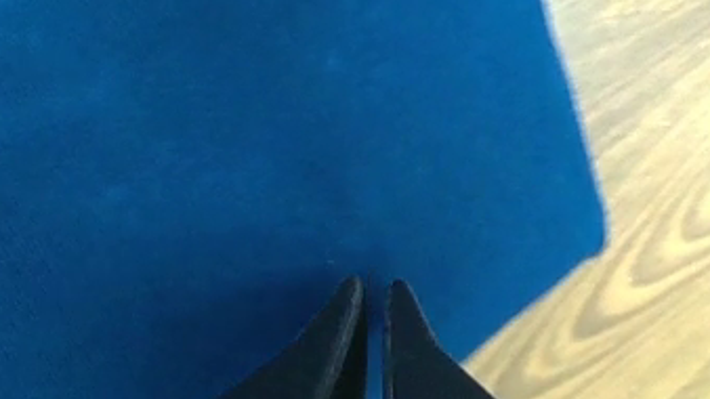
From the hand's current position, the navy cloth @ (137, 26) is to the left.
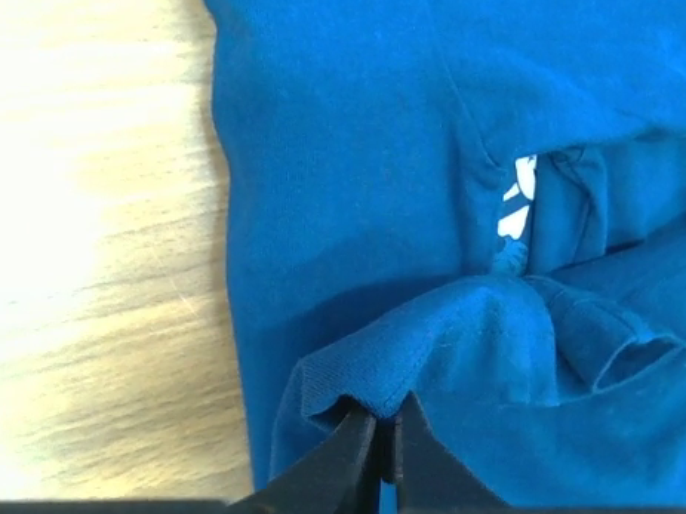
From the hand's current position, the blue cloth @ (588, 360) is to the right.
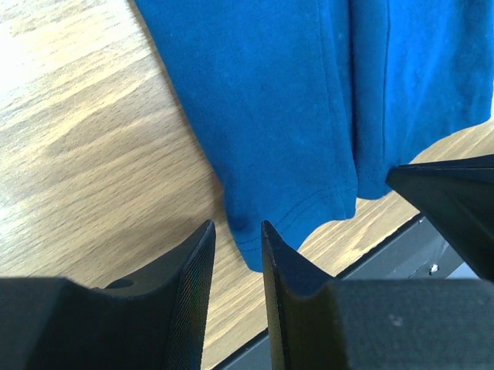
From the hand's current position, the navy cloth @ (307, 96) is to the right.
